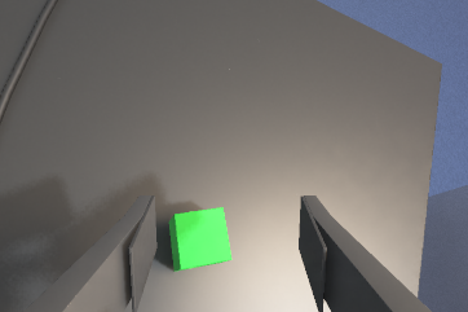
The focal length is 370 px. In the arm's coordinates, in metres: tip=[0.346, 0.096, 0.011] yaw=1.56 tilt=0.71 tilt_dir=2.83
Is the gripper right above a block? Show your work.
Block: pixel (199, 238)
Going straight down, the gripper lands at: (199, 240)
Offset right in the picture ~ 0.000 m
Offset up in the picture ~ 0.001 m
Picture right, in the arm's axes = (cos(yaw), sin(yaw)) = (cos(1.56), sin(1.56)) = (0.011, 1.000)
Picture up, in the arm's axes = (-sin(yaw), cos(yaw)) = (-1.000, 0.011)
Move = offset right * picture right + offset up * picture up = 0.000 * (0.011, 1.000) + 0.001 * (-1.000, 0.011) = (-0.001, 0.000) m
Goal = tip + move = (0.346, 0.096) + (-0.001, 0.000) = (0.345, 0.096) m
Distance to move = sqrt((-0.001)**2 + 0.000**2) = 0.001 m
Lined up (within 0.02 m)? 0.001 < 0.02, so yes
